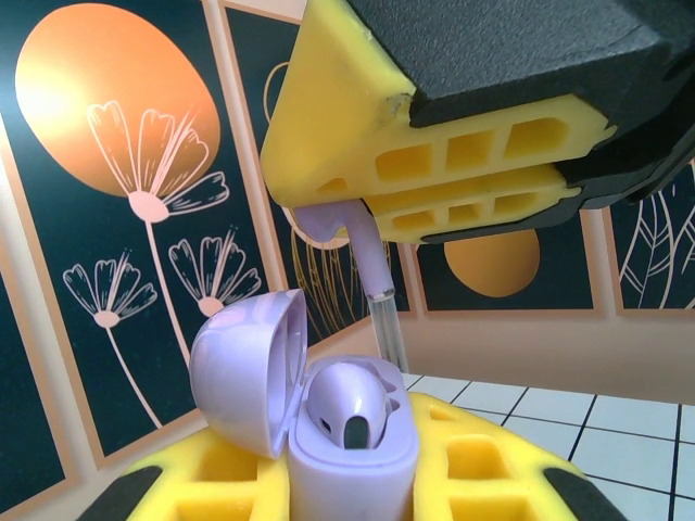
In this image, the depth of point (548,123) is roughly 2.9 inches.
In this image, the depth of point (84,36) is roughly 21.6 inches.
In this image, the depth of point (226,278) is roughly 26.7 inches.
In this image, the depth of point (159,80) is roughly 24.4 inches.
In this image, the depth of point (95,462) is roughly 20.5 inches.
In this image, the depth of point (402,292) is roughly 36.3 inches.
